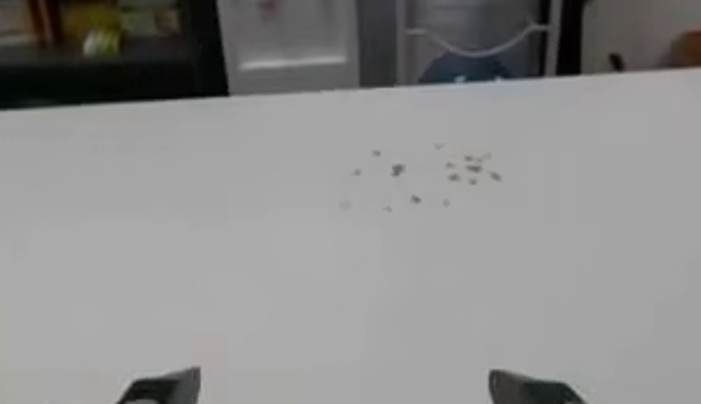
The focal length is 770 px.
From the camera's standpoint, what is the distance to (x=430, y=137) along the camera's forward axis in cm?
59.7

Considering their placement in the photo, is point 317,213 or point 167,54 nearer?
point 317,213

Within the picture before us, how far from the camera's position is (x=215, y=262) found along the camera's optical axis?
0.470m

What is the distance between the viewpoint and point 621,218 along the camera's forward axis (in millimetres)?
488

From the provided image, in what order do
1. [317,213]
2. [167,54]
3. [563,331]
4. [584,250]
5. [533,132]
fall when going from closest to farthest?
[563,331], [584,250], [317,213], [533,132], [167,54]

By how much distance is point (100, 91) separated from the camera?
199.3 cm

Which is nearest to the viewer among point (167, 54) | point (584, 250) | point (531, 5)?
point (584, 250)

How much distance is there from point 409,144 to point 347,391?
0.262m

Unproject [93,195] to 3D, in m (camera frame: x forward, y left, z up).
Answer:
(0.549, 0.188, 0.005)

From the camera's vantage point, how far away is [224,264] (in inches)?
18.37

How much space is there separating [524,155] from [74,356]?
1.111 ft

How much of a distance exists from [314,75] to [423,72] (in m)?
0.262

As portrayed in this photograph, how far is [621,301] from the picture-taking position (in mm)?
420

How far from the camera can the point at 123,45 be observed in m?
1.799

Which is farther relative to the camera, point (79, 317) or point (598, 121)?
point (598, 121)

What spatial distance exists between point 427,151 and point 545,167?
0.283 feet

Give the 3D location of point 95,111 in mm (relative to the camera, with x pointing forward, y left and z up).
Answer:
(677, 230, 81)

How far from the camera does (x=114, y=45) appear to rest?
1756 mm

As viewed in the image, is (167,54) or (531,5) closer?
(167,54)

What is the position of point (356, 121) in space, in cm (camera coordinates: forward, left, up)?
(62.8, -0.4, 6.6)

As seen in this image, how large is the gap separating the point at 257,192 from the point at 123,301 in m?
0.135

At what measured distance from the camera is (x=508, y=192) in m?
0.523

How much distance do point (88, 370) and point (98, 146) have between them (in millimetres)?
271
